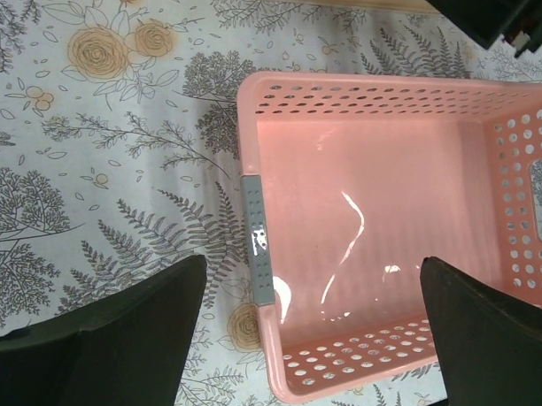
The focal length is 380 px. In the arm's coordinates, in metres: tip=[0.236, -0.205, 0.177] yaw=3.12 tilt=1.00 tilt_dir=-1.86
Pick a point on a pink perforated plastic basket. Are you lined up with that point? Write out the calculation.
Pink perforated plastic basket: pixel (389, 158)
Going straight down, the gripper lands at: (260, 256)
Offset right in the picture: about 0.144 m
Offset up in the picture: about 0.089 m
Picture right, in the arm's axes = (cos(yaw), sin(yaw)) = (cos(3.12), sin(3.12)) = (-1.000, 0.022)
Picture up, in the arm's axes = (-sin(yaw), cos(yaw)) = (-0.022, -1.000)
Move = offset right * picture right + offset up * picture up = 0.144 * (-1.000, 0.022) + 0.089 * (-0.022, -1.000) = (-0.146, -0.086) m
Goal = tip + move = (0.236, -0.205) + (-0.146, -0.086) = (0.090, -0.291) m
Length of the move = sqrt((-0.146)^2 + (-0.086)^2) = 0.169 m
Lined up (within 0.02 m)? 0.169 >= 0.02, so no
